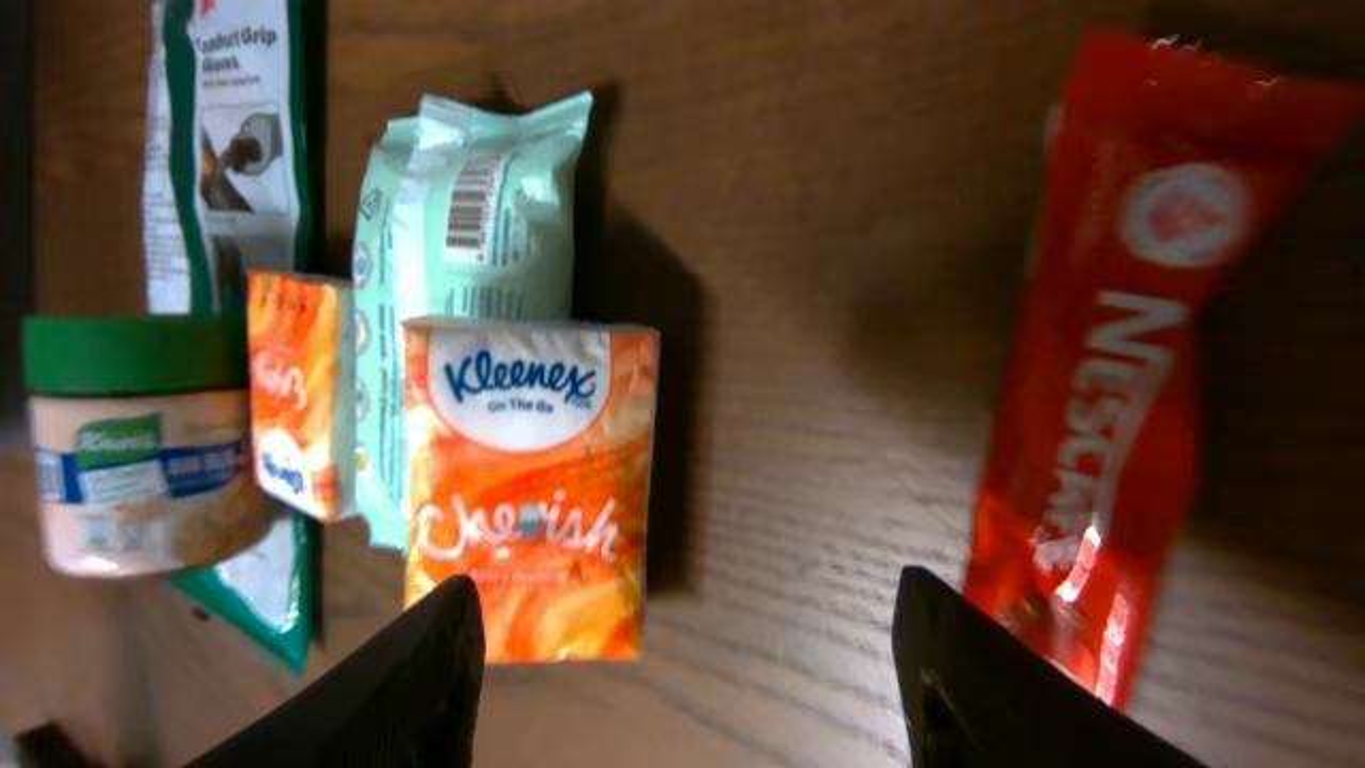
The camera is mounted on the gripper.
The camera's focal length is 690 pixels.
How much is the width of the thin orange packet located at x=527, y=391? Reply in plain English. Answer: roughly 4.8 centimeters
